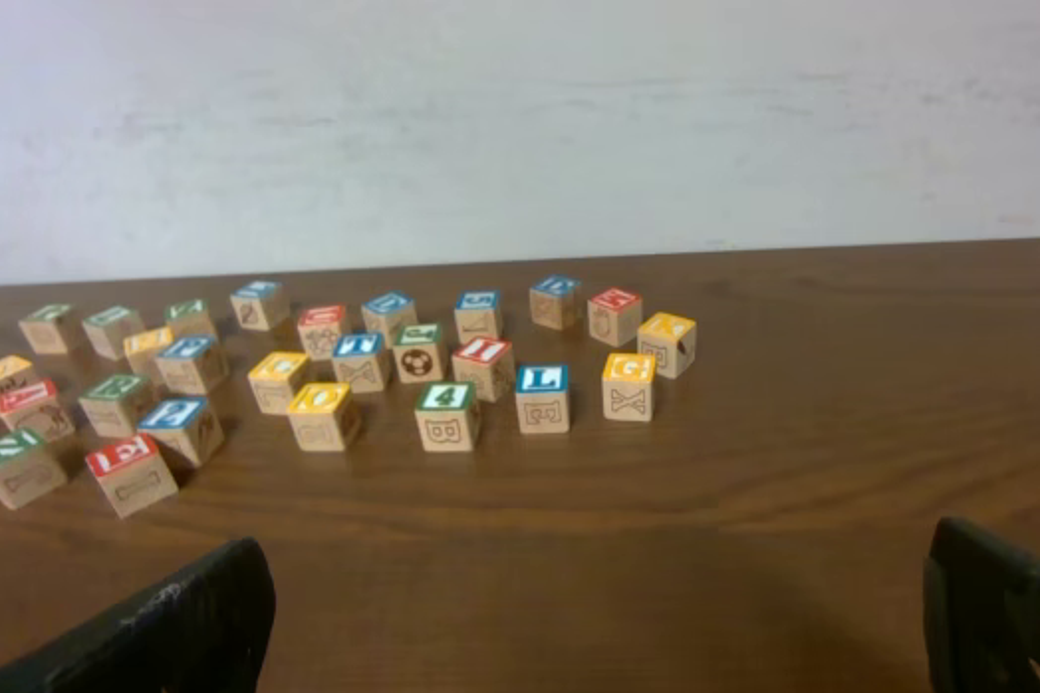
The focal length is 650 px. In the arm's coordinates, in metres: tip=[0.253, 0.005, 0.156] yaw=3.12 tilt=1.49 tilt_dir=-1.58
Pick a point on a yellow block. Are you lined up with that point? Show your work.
Yellow block: at (628, 368)
Where the gripper would land if it went straight down: below the image
Gap right in the image ≈ 0.016 m
Gap up in the image ≈ 0.275 m
Image right, in the arm's axes = (cos(yaw), sin(yaw)) = (cos(3.12), sin(3.12)) = (-1.000, 0.022)
Image up, in the arm's axes = (-sin(yaw), cos(yaw)) = (-0.022, -1.000)
Move = gap right × image right + gap up × image up = 0.016 × (-1.000, 0.022) + 0.275 × (-0.022, -1.000) = (-0.022, -0.275) m
New position = tip + move = (0.253, 0.005) + (-0.022, -0.275) = (0.231, -0.270) m
Length of the move = √((-0.022)² + (-0.275)²) = 0.276 m
Lined up (within 0.02 m)? 0.276 ≥ 0.02, so no
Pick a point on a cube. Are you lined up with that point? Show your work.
Cube: at (126, 465)
Where the gripper would land if it went straight down: below the image
Gap right in the image ≈ -0.257 m
Gap up in the image ≈ 0.201 m
Image right, in the arm's axes = (cos(yaw), sin(yaw)) = (cos(3.12), sin(3.12)) = (-1.000, 0.022)
Image up, in the arm's axes = (-sin(yaw), cos(yaw)) = (-0.022, -1.000)
Move = gap right × image right + gap up × image up = -0.257 × (-1.000, 0.022) + 0.201 × (-0.022, -1.000) = (0.253, -0.207) m
New position = tip + move = (0.253, 0.005) + (0.253, -0.207) = (0.506, -0.202) m
Length of the move = √(0.253² + (-0.207)²) = 0.327 m
Lined up (within 0.02 m)? 0.327 ≥ 0.02, so no
